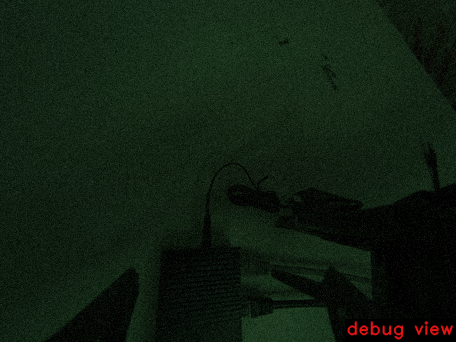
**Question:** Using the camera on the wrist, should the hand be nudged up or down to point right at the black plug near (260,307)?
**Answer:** Down.

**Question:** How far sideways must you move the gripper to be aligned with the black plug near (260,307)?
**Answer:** 1.1 in right.

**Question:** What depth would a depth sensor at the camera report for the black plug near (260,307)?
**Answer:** 6.7 in.

